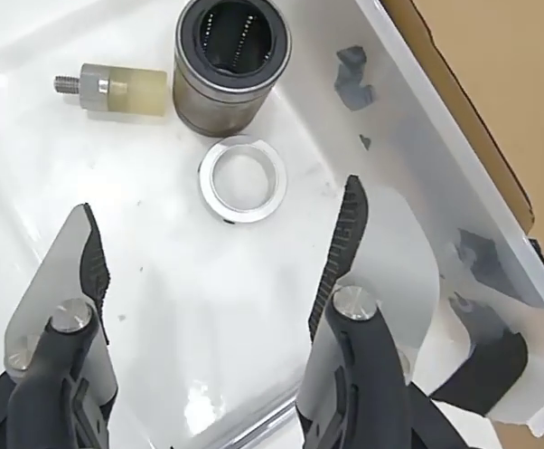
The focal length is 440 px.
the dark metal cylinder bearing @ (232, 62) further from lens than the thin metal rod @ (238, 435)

No.

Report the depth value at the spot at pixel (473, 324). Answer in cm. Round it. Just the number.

26

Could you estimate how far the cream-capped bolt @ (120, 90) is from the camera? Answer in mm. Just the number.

226

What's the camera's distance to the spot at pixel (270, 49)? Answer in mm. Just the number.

197

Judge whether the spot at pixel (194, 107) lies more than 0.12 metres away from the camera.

Yes.

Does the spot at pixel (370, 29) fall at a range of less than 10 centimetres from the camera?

No.

